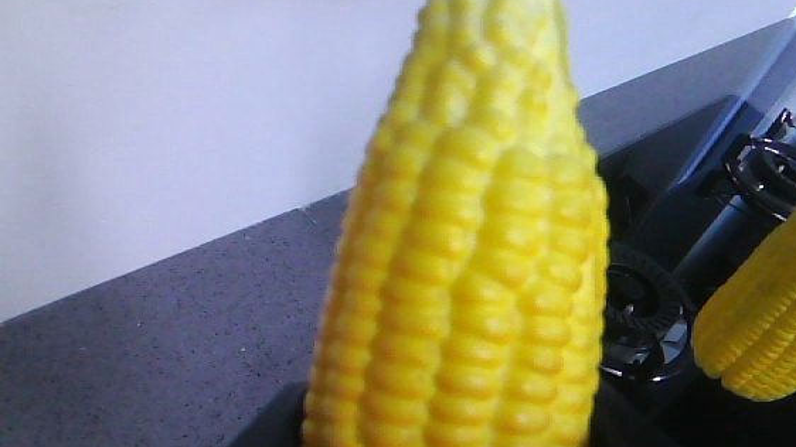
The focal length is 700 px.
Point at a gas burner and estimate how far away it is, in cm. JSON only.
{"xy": [646, 310], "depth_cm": 68.5}
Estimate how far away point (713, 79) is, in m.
1.123
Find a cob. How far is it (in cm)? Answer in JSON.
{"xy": [455, 381], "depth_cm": 8.7}
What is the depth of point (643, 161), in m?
0.910
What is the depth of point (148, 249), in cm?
58.7
